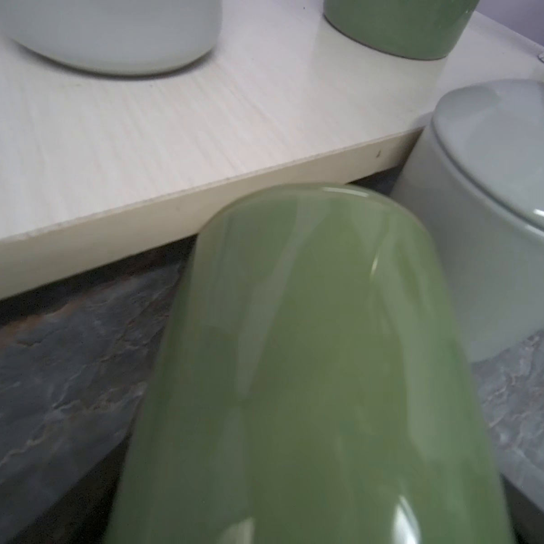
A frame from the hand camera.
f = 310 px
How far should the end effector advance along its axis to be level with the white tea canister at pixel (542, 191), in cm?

Something like 1.2 centimetres.

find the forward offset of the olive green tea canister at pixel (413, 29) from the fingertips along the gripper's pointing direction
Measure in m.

About 0.117 metres, forward only.

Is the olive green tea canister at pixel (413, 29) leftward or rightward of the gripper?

right

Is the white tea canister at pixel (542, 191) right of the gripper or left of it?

Right, that's it.

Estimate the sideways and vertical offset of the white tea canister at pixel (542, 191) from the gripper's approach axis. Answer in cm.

To center the white tea canister at pixel (542, 191) on the tool axis, the gripper moves 6.3 centimetres to the right and 7.0 centimetres up.

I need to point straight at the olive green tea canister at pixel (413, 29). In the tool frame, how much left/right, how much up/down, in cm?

Move the gripper 6.1 centimetres to the right and 11.8 centimetres up.

